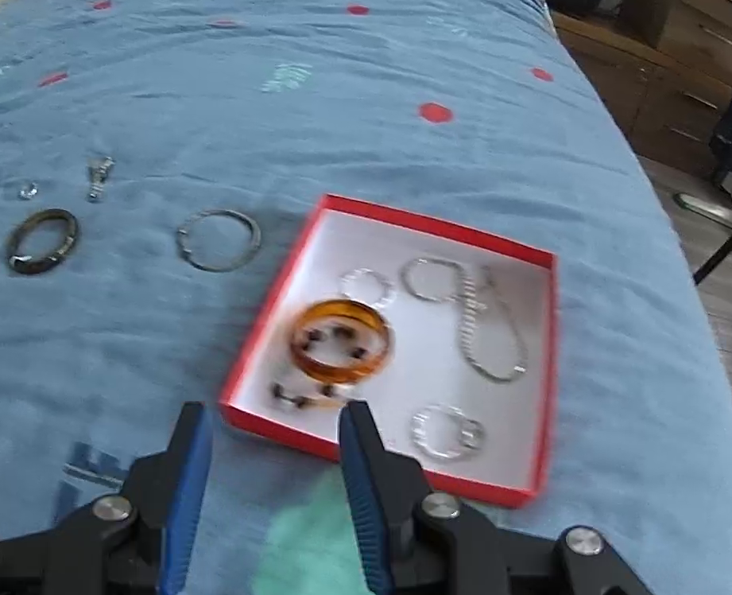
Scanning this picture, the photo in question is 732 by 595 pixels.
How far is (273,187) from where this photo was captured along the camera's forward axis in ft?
1.475

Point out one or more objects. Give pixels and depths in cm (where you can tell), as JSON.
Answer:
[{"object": "amber bangle", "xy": [341, 340]}, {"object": "red box", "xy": [543, 310], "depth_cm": 38.2}]

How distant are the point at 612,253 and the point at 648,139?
149.0cm

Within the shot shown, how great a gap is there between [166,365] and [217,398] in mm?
46

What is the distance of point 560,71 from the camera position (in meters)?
0.788

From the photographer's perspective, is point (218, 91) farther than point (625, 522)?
Yes

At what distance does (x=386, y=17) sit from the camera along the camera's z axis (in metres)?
0.803

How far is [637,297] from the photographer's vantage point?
1.392ft

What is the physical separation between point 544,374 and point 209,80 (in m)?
0.531

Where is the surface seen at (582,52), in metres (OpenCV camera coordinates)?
(0.771, -0.800, 1.388)

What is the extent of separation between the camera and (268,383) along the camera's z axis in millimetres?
329

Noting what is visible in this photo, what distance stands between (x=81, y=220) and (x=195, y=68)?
0.319m

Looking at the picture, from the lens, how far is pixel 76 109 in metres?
0.511

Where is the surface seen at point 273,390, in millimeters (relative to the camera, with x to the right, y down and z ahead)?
(-62, 64, 326)

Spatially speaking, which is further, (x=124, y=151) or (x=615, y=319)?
(x=124, y=151)

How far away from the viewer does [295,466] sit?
29.7 centimetres

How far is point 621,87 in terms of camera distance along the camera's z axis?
4.739 ft

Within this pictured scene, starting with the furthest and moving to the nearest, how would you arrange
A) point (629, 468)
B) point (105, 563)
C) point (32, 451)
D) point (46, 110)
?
point (46, 110) → point (629, 468) → point (32, 451) → point (105, 563)
